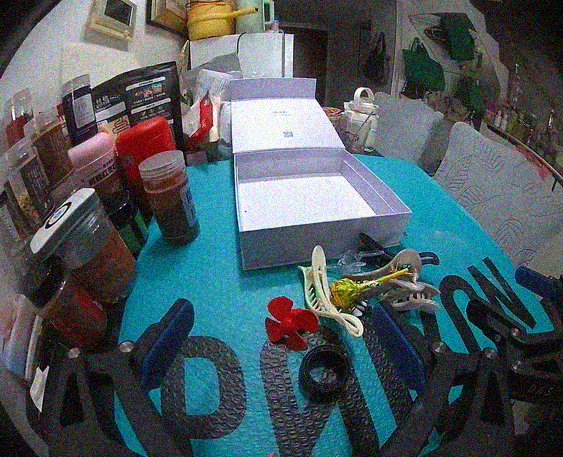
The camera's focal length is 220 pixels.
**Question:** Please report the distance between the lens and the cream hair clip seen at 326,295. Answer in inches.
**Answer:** 7.8

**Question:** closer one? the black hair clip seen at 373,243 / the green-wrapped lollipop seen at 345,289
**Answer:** green-wrapped lollipop

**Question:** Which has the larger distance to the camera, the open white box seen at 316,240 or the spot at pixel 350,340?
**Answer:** open white box seen at 316,240

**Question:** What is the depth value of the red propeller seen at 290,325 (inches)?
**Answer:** 6.8

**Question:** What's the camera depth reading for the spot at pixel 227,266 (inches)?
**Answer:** 9.9

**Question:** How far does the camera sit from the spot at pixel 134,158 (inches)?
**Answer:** 10.3

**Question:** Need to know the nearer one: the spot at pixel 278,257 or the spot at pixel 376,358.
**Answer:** spot at pixel 376,358

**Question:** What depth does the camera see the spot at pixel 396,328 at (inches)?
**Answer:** 3.1

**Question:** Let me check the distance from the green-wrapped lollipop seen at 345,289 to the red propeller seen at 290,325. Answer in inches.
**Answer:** 2.3

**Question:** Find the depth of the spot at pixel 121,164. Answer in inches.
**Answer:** 11.1

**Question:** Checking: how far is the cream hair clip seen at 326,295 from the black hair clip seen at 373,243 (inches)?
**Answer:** 3.7

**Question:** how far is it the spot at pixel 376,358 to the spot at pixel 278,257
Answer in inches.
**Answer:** 6.0

